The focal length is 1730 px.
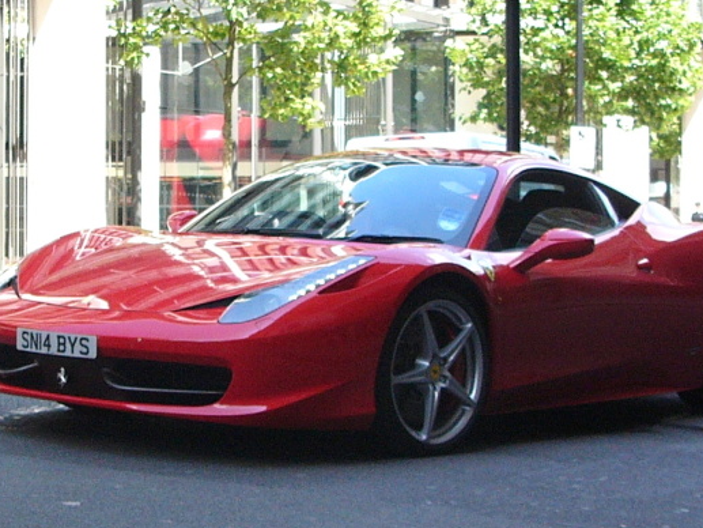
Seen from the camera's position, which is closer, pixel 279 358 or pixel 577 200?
pixel 279 358

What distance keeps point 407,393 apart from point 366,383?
356 millimetres

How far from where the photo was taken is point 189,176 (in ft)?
109

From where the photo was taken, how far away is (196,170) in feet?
109

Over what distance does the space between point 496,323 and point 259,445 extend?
3.66 ft

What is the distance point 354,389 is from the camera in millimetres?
6615

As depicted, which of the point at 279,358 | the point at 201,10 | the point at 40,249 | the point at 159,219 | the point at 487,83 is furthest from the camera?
the point at 487,83

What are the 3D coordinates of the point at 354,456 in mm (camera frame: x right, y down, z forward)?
(9, 770, 6979)

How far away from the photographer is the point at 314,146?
3731 cm

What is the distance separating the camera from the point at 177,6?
2801cm

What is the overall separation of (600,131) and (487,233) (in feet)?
111

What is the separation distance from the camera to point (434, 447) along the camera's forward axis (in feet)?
23.0

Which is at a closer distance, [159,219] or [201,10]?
[201,10]

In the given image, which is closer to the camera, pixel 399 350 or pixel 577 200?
pixel 399 350

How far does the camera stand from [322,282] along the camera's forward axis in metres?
6.57

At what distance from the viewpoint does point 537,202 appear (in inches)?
313

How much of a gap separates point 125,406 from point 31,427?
886 mm

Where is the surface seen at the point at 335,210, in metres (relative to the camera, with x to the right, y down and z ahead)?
(-0.07, -0.24, 7.60)

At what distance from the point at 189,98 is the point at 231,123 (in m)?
7.35

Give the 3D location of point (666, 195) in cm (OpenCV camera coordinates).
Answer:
(1039, -228, 5790)

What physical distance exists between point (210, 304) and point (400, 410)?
933mm

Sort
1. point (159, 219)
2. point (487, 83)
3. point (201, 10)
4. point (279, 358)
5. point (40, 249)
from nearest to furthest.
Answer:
point (279, 358) < point (40, 249) < point (201, 10) < point (159, 219) < point (487, 83)

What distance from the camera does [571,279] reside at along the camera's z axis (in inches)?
305
